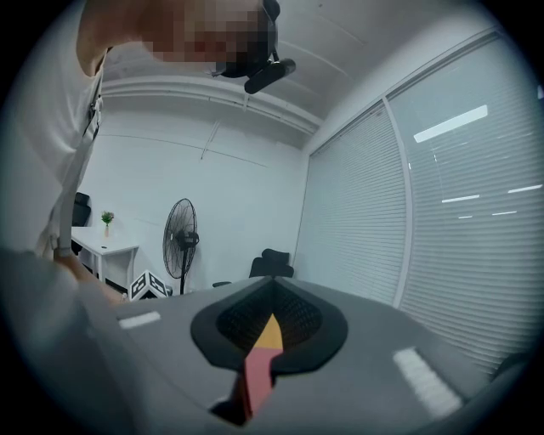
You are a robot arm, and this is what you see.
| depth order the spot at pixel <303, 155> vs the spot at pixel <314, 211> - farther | the spot at pixel <303, 155> |
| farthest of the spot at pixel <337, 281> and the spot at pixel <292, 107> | the spot at pixel <292, 107> |
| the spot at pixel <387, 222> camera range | 0.6 m |
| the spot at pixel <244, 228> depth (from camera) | 1.6 m |
